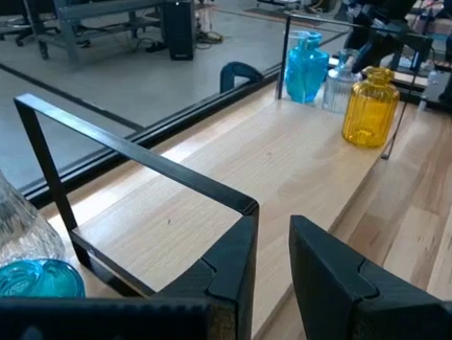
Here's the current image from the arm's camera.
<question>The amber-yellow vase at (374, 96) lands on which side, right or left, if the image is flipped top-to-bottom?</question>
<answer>right</answer>
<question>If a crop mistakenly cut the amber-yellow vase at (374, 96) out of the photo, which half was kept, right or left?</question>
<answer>left</answer>
